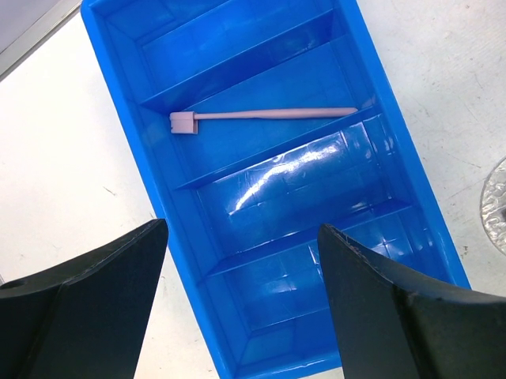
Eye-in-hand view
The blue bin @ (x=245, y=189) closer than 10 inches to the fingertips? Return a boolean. true
